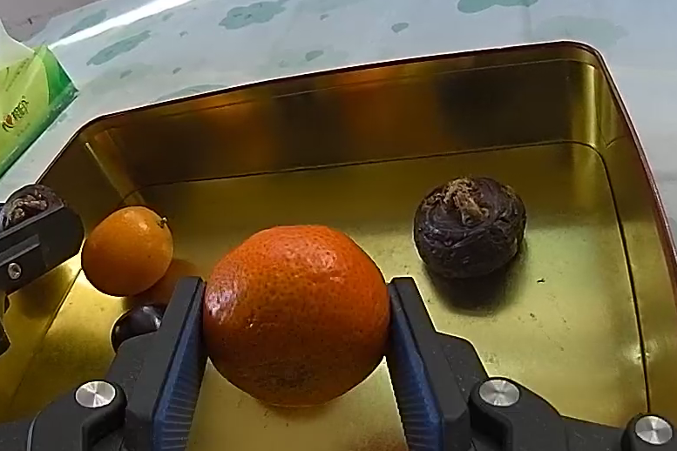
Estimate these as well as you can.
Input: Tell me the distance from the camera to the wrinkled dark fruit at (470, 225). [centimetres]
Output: approx. 15.9 cm
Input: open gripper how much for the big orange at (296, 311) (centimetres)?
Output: approx. 3.7 cm
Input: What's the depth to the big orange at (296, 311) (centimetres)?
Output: approx. 9.8 cm
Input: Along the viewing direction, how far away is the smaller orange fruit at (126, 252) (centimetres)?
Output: approx. 20.4 cm
